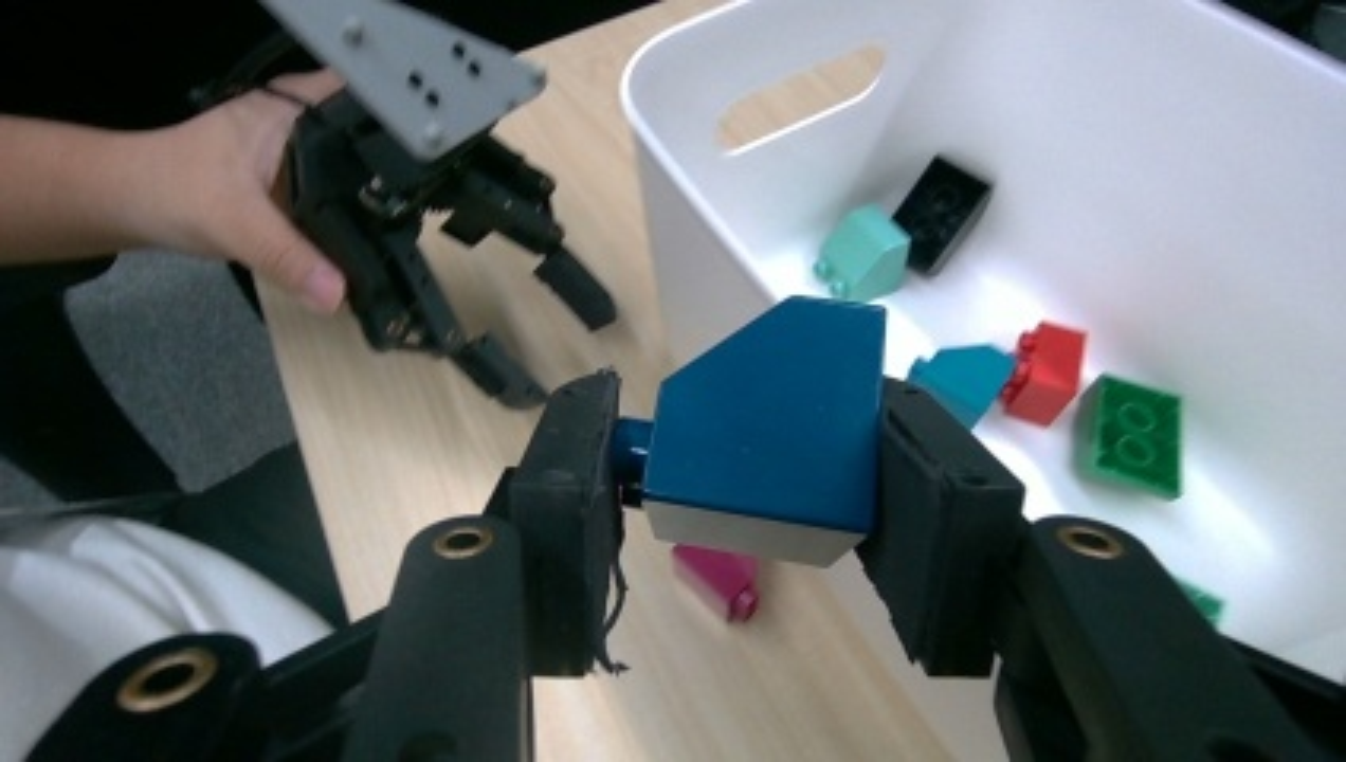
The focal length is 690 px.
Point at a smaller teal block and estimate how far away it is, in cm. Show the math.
Location: (861, 261)
Opposite edges: (834, 228), (893, 286)
Span in pixels = √((893 - 834)² + (286 - 228)²) = 83 px
Actual span ≈ 4.0 cm
Depth = focal length · actual span / span in pixels = 690 · 4.0 / 83 = 33.3 cm
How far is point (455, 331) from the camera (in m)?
0.266
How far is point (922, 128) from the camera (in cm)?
32.2
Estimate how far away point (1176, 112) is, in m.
0.240
